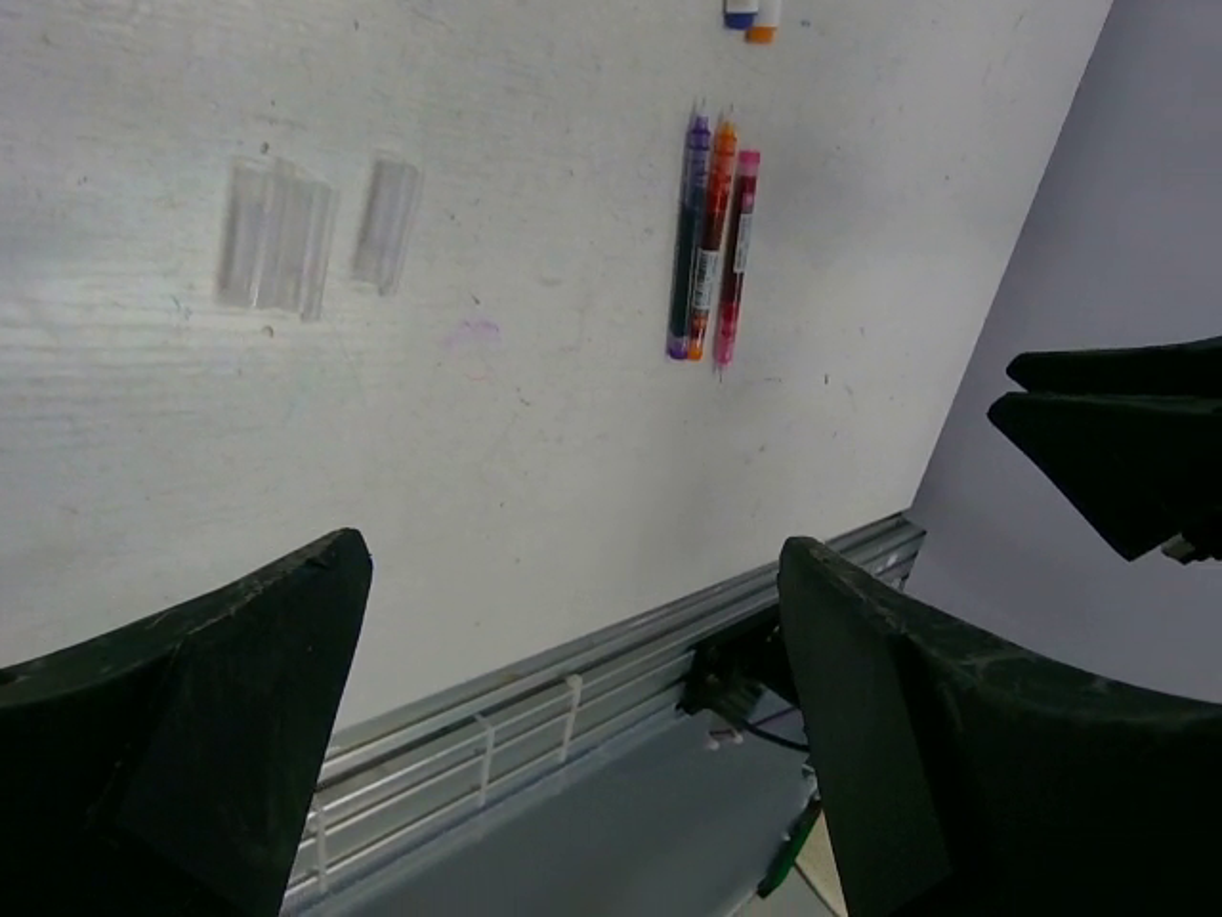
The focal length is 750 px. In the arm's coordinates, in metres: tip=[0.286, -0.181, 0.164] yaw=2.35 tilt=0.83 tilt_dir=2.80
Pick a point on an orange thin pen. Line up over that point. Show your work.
Orange thin pen: pixel (728, 138)
Where the gripper would land: (255, 341)
Gap right in the image ≈ 0.225 m
Gap up in the image ≈ 0.039 m
Image right, in the arm's axes = (cos(yaw), sin(yaw)) = (cos(2.35), sin(2.35)) = (-0.703, 0.711)
Image up, in the arm's axes = (-sin(yaw), cos(yaw)) = (-0.711, -0.703)
Move = gap right × image right + gap up × image up = 0.225 × (-0.703, 0.711) + 0.039 × (-0.711, -0.703) = (-0.186, 0.133) m
New position = tip + move = (0.286, -0.181) + (-0.186, 0.133) = (0.100, -0.048) m
Distance to move = √((-0.186)² + 0.133²) = 0.229 m
Already lined up (within 0.02 m)? 0.229 ≥ 0.02, so no
